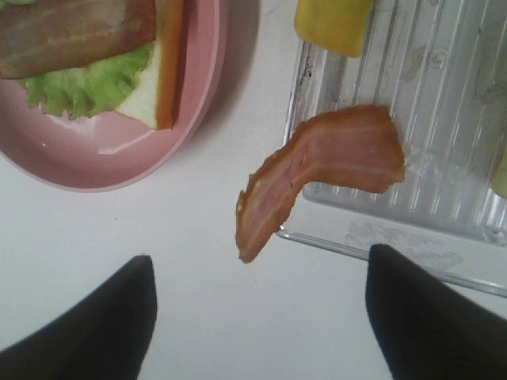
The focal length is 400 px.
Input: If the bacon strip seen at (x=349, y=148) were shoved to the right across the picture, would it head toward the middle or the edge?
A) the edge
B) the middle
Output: A
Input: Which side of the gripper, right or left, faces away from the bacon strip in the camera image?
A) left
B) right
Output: A
